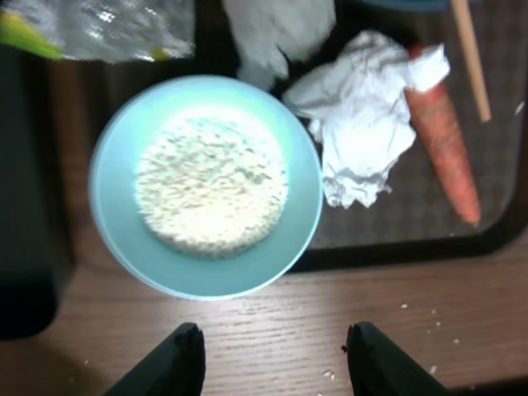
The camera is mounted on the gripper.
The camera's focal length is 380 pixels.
Question: Does hugging the left side of the frame give more or less clearance from the white tissue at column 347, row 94 than hugging the right side? Answer in JSON.
Answer: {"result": "more"}

Question: Would the test x < width / 2 evaluate to true for the white tissue? Answer in JSON.
Answer: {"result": "no"}

